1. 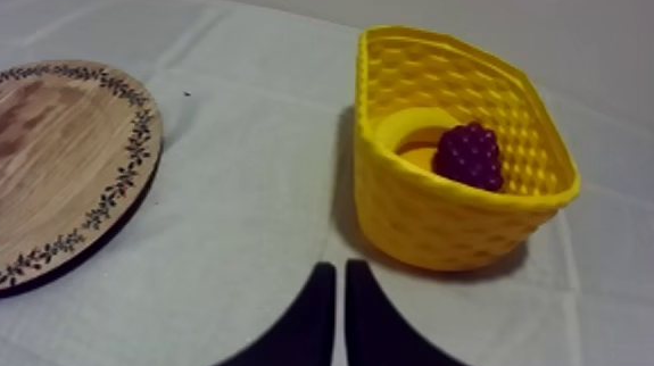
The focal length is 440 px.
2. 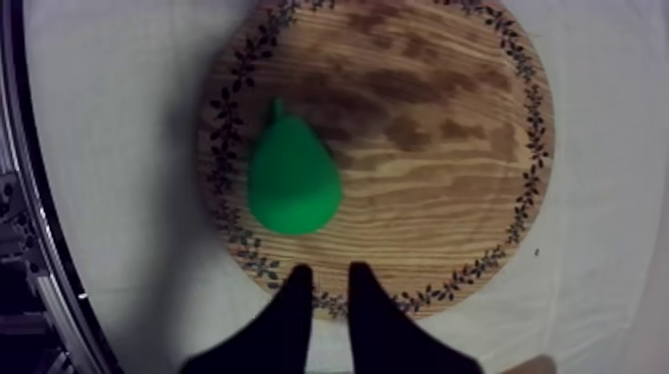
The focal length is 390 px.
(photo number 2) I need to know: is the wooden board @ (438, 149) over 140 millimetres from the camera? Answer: yes
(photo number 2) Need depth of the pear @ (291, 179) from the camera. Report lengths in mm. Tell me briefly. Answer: Estimated at 237 millimetres.
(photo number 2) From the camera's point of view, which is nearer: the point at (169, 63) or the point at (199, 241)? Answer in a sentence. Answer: The nearer one is the point at (169, 63).
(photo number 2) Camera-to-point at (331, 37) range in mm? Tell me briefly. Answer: Estimated at 263 millimetres.
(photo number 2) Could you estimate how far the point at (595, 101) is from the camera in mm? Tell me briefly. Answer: Approximately 328 millimetres.
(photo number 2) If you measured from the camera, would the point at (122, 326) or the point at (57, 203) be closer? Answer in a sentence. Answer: The point at (57, 203) is closest.
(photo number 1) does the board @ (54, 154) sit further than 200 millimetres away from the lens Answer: yes
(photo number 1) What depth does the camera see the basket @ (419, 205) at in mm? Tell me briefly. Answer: About 272 millimetres.
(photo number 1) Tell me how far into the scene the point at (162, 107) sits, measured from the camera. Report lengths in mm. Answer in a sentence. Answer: It's about 414 millimetres away.
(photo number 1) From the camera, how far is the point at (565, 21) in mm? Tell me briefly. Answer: About 546 millimetres from the camera.
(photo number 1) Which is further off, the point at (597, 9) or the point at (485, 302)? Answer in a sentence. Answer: That's the point at (597, 9).
